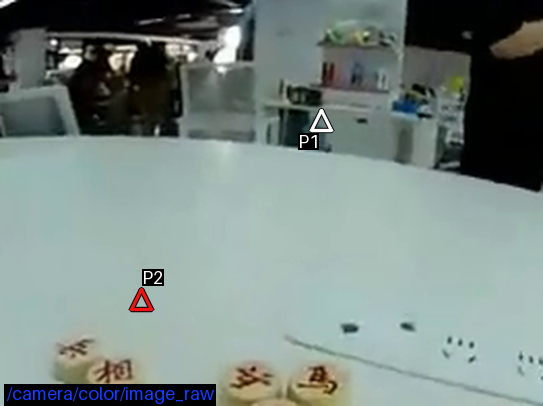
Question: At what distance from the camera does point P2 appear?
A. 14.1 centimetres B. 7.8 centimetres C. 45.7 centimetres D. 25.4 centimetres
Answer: D

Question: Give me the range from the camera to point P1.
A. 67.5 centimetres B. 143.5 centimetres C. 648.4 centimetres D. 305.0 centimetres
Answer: D

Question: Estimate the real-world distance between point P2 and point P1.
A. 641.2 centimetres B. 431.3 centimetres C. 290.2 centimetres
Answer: C

